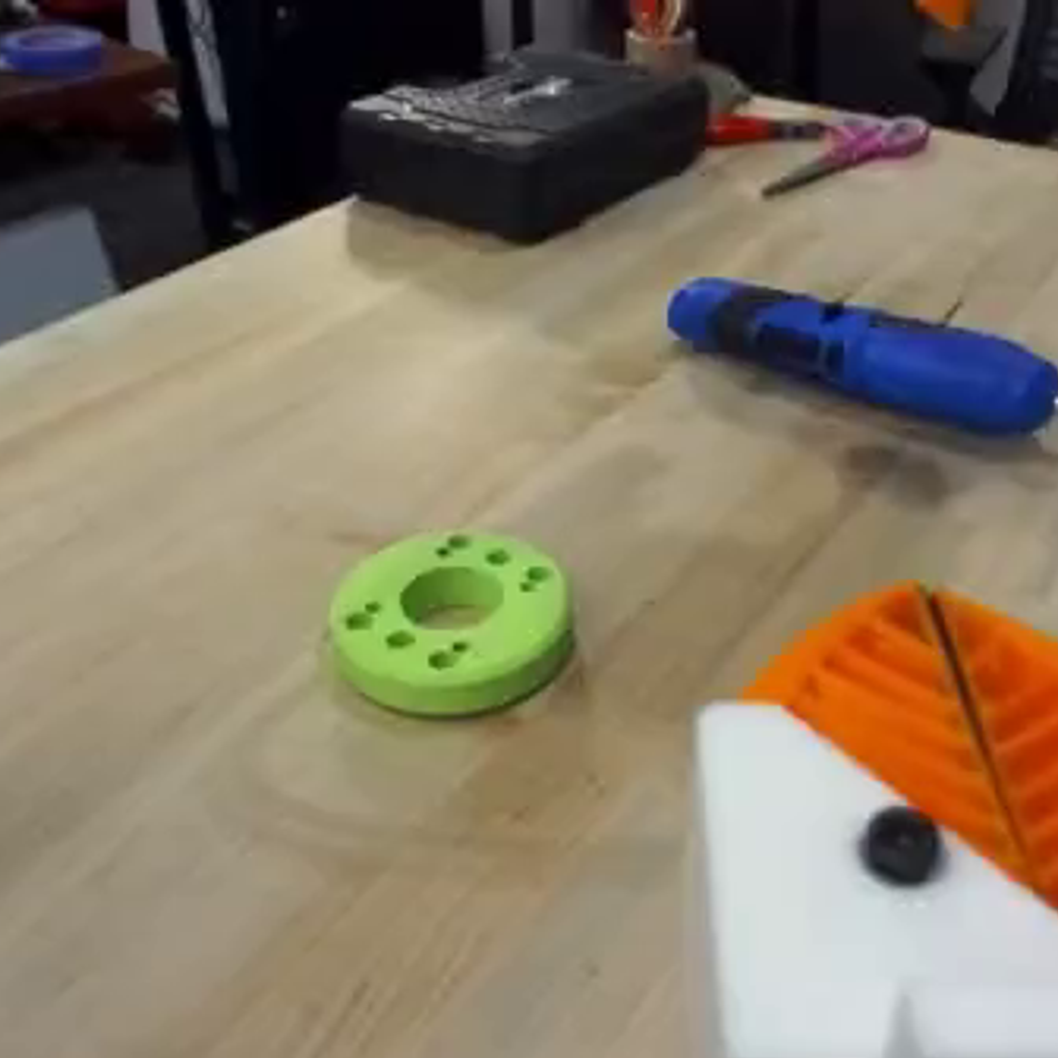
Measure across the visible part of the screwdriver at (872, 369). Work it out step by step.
Actual size ≈ 4.5 cm
Edge pixels: (865, 400), (887, 312)
Apparent size = sqrt((887 - 865)^2 + (400 - 312)^2) = 91 px
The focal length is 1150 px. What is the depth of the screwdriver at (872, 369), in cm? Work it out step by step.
Distance = focal length * actual size / apparent size = 1150 * 4.5 / 91 = 56.9 cm
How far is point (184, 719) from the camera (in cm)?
39.9
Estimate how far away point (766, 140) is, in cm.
91.2
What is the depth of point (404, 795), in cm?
37.4
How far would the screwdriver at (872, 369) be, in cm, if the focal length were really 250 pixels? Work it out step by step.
Distance = focal length * actual size / apparent size = 250 * 4.5 / 91 = 12.4 cm
